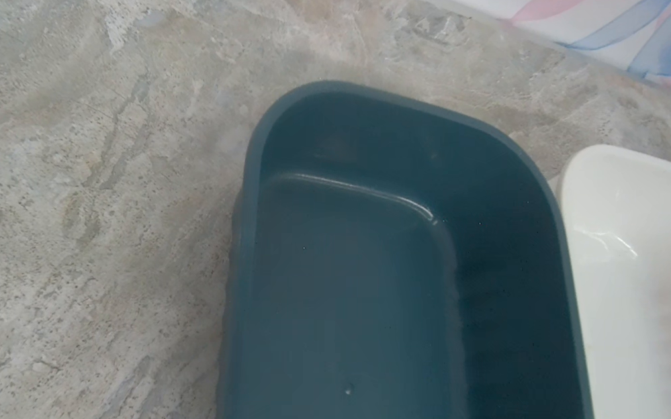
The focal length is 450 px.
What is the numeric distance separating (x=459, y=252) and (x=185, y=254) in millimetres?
162

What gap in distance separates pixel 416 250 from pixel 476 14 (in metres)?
0.22

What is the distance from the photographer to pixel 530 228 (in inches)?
10.08

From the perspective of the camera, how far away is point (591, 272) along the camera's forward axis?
13.71 inches

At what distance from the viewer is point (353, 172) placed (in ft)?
0.87

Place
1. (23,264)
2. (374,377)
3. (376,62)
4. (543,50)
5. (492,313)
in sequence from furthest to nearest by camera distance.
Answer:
1. (543,50)
2. (376,62)
3. (492,313)
4. (374,377)
5. (23,264)

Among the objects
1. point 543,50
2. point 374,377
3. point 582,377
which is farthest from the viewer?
point 543,50

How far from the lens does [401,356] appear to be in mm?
256

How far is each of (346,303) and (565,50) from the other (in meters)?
0.33

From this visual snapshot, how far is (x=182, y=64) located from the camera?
0.830ft

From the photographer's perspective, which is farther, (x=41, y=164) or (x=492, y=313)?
(x=492, y=313)

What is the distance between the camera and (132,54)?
24.0cm

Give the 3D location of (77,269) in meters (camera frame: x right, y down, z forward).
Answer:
(-0.121, 0.027, 0.192)

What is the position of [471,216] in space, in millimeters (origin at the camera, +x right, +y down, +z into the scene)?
(73, 5, 280)

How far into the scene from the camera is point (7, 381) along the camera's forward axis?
16.4cm

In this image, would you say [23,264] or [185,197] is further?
[185,197]

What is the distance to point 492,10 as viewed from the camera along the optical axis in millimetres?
424

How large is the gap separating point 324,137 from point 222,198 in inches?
2.42

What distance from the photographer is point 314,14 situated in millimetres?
313

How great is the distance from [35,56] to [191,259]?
5.07 inches

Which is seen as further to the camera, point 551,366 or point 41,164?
point 551,366

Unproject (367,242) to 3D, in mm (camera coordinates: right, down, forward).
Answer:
(15, 18, 268)

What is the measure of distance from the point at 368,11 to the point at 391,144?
0.13 metres
